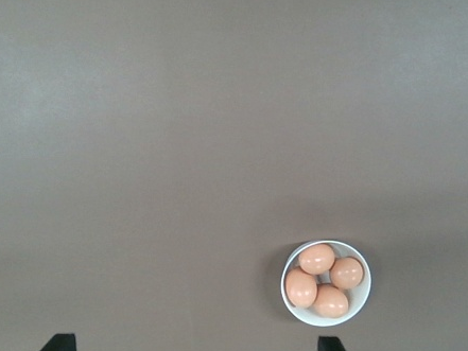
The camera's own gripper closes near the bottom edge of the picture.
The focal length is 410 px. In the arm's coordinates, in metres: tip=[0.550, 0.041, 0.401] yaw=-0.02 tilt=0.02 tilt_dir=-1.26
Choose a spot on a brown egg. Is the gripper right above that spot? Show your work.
Brown egg: pixel (299, 284)
Spot straight below the gripper: (214, 199)
Gap right in the picture ≈ 0.109 m
Gap up in the picture ≈ -0.106 m
Picture right, in the arm's axes = (cos(yaw), sin(yaw)) = (cos(-0.02), sin(-0.02)) = (1.000, -0.020)
Picture up, in the arm's axes = (-sin(yaw), cos(yaw)) = (0.020, 1.000)
Move = gap right · picture right + gap up · picture up = 0.109 · (1.000, -0.020) + (-0.106) · (0.020, 1.000) = (0.107, -0.108) m
Target = tip + move = (0.550, 0.041) + (0.107, -0.108) = (0.657, -0.067) m
Distance to move = √(0.107² + (-0.108)²) = 0.152 m
Lined up (within 0.02 m)? 0.152 ≥ 0.02, so no
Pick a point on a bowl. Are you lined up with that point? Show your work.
Bowl: pixel (358, 295)
Spot straight below the gripper: (214, 199)
Gap right in the picture ≈ 0.189 m
Gap up in the picture ≈ -0.124 m
Picture right, in the arm's axes = (cos(yaw), sin(yaw)) = (cos(-0.02), sin(-0.02)) = (1.000, -0.020)
Picture up, in the arm's axes = (-sin(yaw), cos(yaw)) = (0.020, 1.000)
Move = gap right · picture right + gap up · picture up = 0.189 · (1.000, -0.020) + (-0.124) · (0.020, 1.000) = (0.187, -0.128) m
Target = tip + move = (0.550, 0.041) + (0.187, -0.128) = (0.737, -0.087) m
Distance to move = √(0.187² + (-0.128)²) = 0.227 m
Lined up (within 0.02 m)? 0.227 ≥ 0.02, so no
